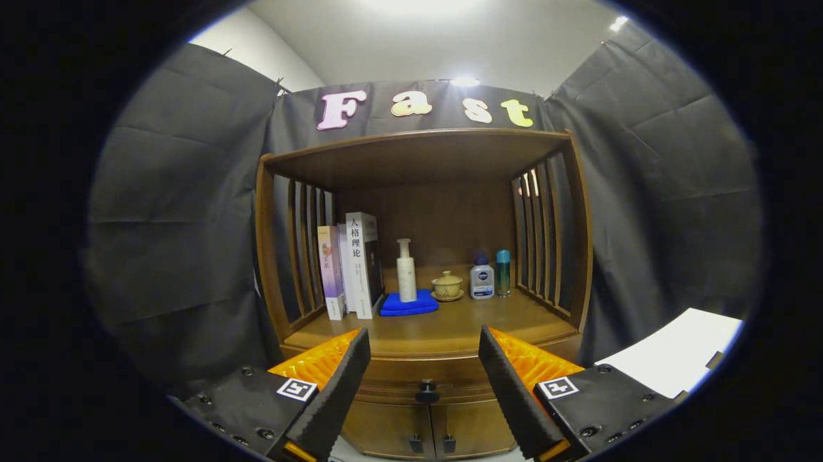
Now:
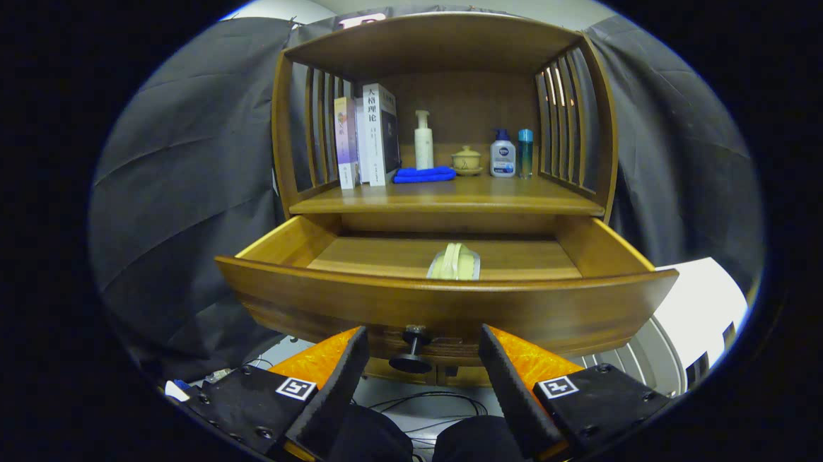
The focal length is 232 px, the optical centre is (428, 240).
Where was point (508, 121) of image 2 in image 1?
[485, 233]
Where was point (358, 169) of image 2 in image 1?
[345, 300]
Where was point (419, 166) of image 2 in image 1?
[403, 296]
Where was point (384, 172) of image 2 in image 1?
[371, 304]
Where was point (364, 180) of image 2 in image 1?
[351, 310]
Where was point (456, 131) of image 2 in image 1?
[435, 251]
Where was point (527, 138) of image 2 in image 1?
[504, 259]
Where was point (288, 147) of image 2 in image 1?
[276, 282]
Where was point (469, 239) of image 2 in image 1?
hidden
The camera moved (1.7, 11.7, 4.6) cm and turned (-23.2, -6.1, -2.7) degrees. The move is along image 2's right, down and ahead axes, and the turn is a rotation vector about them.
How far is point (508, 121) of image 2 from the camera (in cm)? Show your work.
Match in image 1: (485, 233)
Lens distortion: too large to triangulate
Estimated depth: about 52.6 cm
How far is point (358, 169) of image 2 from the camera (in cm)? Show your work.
Match in image 1: (345, 300)
Lens distortion: too large to triangulate
Estimated depth: about 48.4 cm
